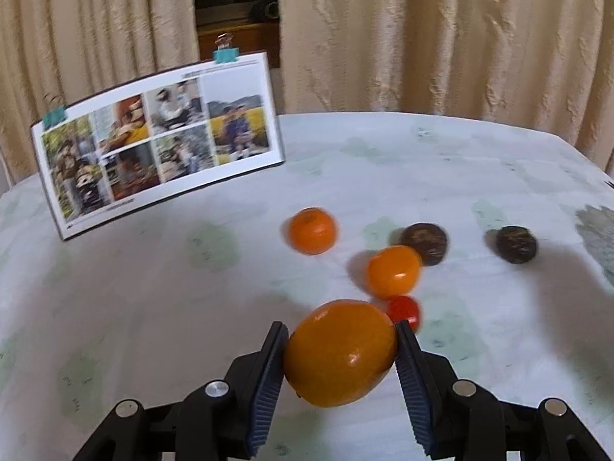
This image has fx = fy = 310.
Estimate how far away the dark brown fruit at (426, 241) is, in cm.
25.6
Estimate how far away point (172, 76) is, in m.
0.269
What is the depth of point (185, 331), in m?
0.197
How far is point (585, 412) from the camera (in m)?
0.147
